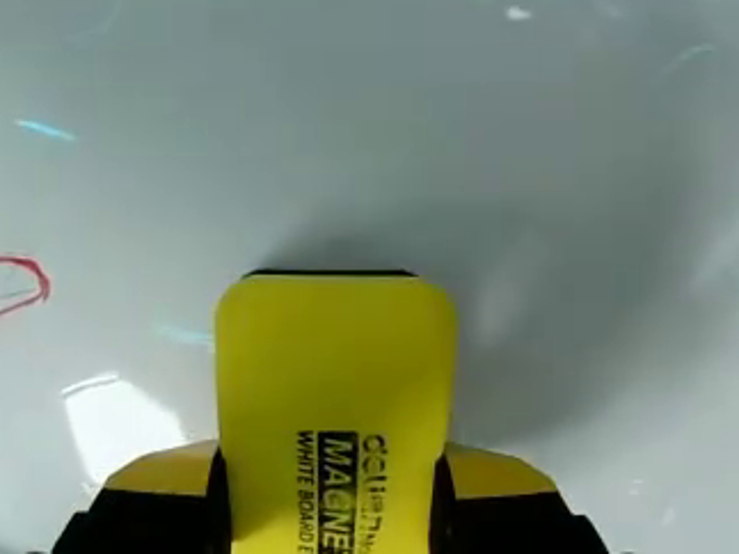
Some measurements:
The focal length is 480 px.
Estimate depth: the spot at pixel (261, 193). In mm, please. 119
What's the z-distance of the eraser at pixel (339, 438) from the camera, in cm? 8.9
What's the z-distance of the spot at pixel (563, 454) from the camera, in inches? 5.1
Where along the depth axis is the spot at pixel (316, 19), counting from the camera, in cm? 11.6
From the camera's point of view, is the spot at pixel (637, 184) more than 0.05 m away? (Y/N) Y
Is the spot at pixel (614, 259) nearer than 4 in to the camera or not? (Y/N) N
